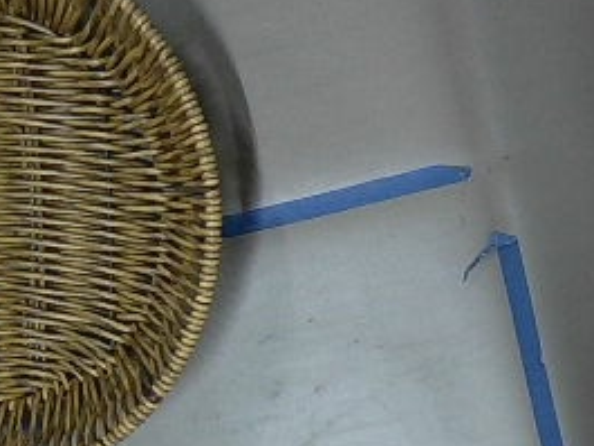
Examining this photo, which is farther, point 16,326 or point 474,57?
point 16,326

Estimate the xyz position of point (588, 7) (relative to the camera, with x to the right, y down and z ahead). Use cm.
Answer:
(12.5, -9.3, 44.1)

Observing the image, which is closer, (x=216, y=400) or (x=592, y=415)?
(x=592, y=415)

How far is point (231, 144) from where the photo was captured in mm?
473

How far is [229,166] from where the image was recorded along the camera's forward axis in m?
0.474

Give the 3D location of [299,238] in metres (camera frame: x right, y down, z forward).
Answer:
(0.001, 0.007, 0.470)

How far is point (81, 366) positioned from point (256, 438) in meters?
0.085

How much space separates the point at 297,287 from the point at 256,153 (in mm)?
62

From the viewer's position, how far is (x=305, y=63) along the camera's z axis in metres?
0.465

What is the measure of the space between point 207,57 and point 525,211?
0.156 metres

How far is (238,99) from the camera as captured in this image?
47.2 cm

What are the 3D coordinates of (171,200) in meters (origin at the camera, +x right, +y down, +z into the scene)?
(-0.054, -0.009, 0.468)

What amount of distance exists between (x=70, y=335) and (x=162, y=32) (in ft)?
0.465

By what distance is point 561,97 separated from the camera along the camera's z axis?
0.445 meters

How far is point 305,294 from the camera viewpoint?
1.544 feet

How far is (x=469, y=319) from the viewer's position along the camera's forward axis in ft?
1.499

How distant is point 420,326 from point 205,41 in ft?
0.515

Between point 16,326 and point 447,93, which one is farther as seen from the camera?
point 16,326

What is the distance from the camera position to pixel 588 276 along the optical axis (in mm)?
446

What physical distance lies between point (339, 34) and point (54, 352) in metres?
0.193

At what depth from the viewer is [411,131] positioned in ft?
1.502
